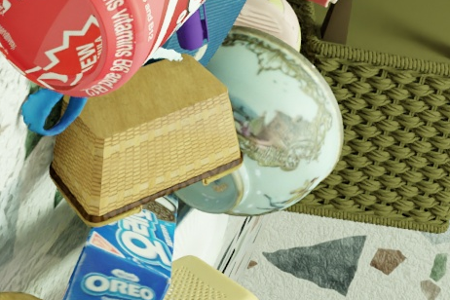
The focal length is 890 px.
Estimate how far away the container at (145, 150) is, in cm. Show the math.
Edge pixels: (50, 177), (229, 100)
Real size ~ 11.9 cm
Size in the image = sqrt((229 - 50)**2 + (177 - 100)**2) = 195 px
Distance from the camera = focal length * real size / size in the image = 890 * 11.9 / 195 = 54.3 cm
